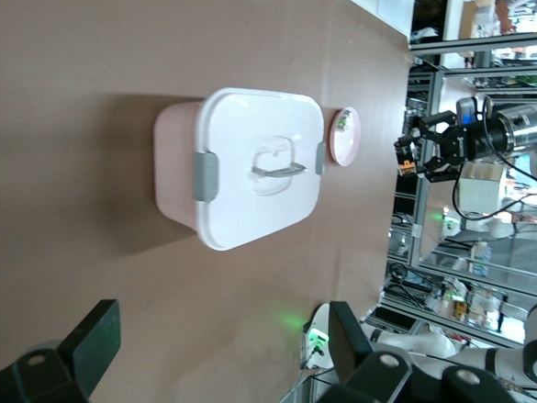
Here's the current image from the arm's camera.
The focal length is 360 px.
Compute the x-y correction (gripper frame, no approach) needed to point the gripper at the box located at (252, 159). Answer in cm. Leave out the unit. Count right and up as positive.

[2.0, 7.0]

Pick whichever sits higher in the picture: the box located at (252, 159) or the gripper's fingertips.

the box located at (252, 159)

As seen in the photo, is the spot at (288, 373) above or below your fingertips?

below

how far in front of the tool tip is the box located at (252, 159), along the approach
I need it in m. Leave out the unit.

0.390

